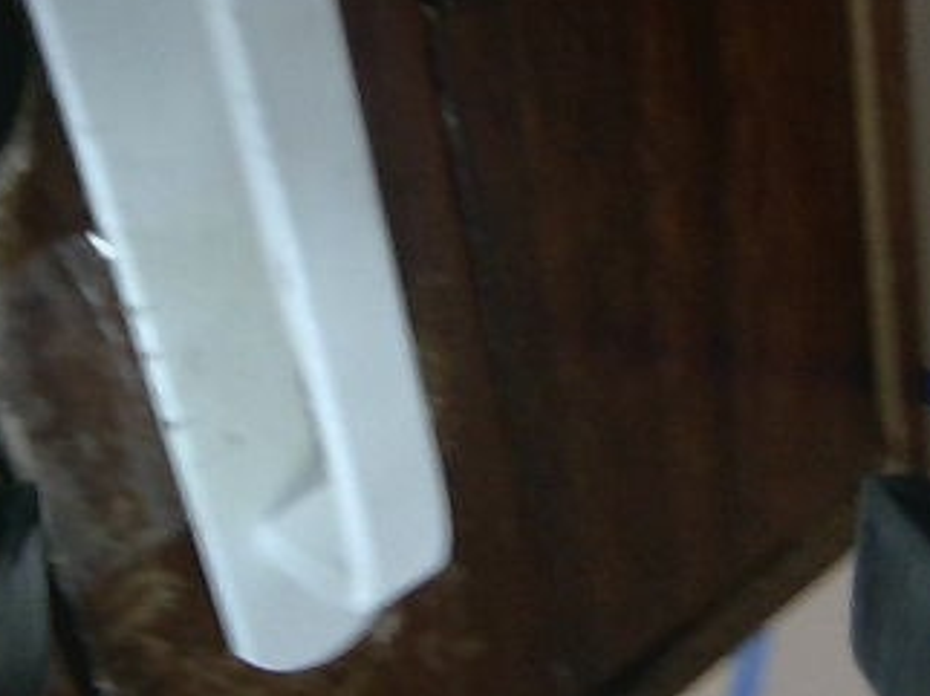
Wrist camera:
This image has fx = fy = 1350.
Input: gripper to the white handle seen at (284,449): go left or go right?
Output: left
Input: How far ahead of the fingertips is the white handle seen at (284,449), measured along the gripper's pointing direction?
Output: 2.6 cm
